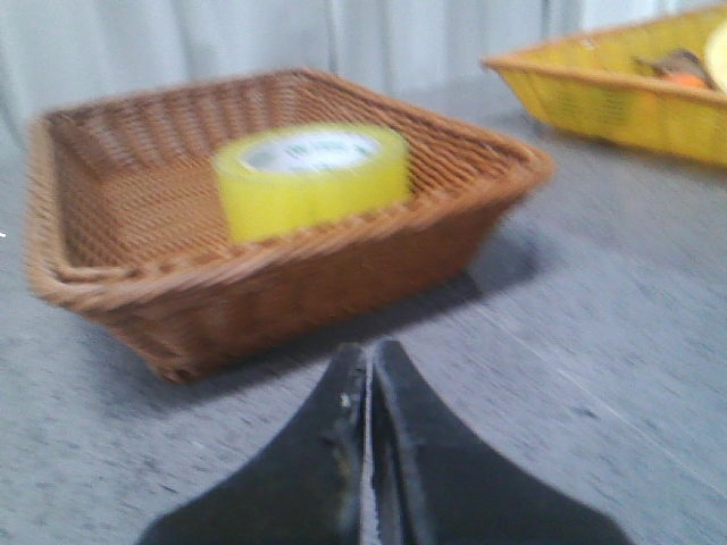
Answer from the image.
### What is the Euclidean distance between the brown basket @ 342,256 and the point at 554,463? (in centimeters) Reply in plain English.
I get 10.9 cm.

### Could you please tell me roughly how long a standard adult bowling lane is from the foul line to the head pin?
It is about 18 metres, or 60 feet, from the foul line to the head pin.

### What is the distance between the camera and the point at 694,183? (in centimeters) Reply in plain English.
I'd estimate 40.4 cm.

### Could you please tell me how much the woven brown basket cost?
The photo can't show that.

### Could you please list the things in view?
Two baskets, a roll of tape, a grey surface, a pale curtain-like backdrop, dark gripper fingers, and some unclear items at right.

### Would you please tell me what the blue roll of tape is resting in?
The roll of tape is actually yellow, and it is resting in a brown basket.

